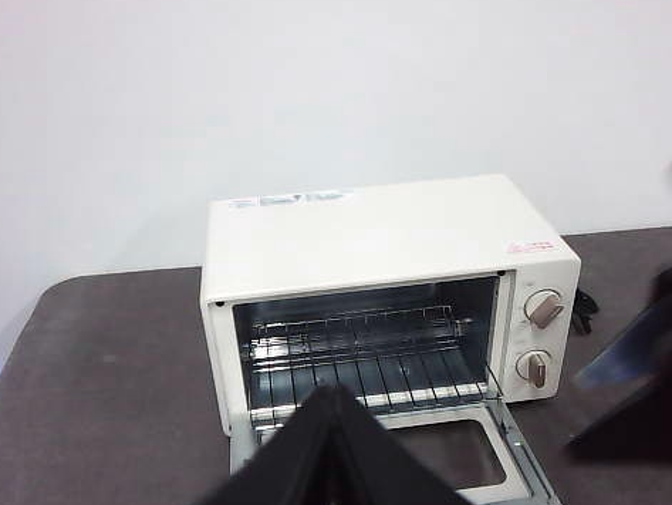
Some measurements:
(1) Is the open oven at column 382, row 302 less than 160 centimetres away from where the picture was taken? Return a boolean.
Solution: true
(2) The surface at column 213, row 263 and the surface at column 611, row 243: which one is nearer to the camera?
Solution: the surface at column 213, row 263
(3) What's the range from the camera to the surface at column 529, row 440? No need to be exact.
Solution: ~68 centimetres
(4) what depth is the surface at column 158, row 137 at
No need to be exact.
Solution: ~92 centimetres
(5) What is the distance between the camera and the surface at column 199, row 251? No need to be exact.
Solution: ~102 centimetres
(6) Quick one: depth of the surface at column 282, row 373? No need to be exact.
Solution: ~73 centimetres
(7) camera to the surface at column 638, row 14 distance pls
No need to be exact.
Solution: ~90 centimetres
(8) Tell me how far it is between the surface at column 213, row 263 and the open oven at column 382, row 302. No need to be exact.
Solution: ~27 centimetres
